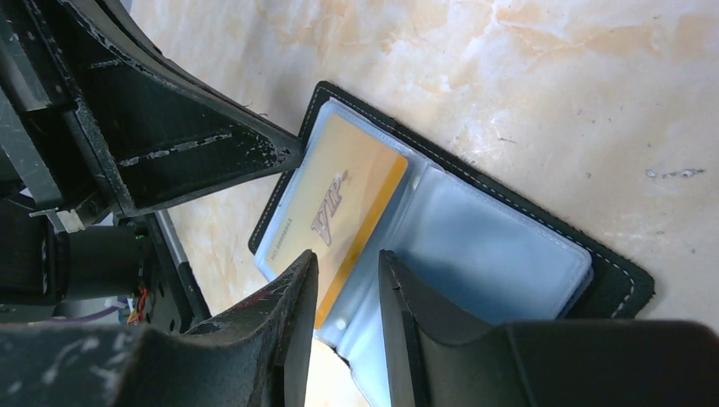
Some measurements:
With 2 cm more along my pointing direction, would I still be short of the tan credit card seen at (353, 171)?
Yes
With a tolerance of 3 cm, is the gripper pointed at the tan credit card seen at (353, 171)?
Yes
